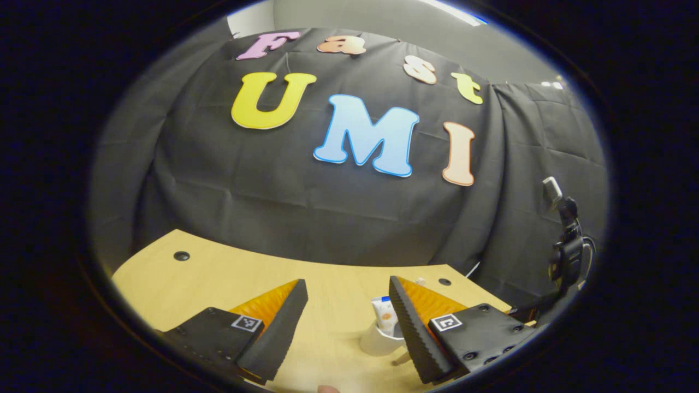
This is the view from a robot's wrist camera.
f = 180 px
1. please estimate depth for the surface at column 414, row 82
approx. 23.5 inches
2. the toothpaste tube at column 384, row 316 vs the surface at column 356, row 139, which is further away
the surface at column 356, row 139
3. Depth estimate for the surface at column 318, row 269, please.
approx. 20.1 inches
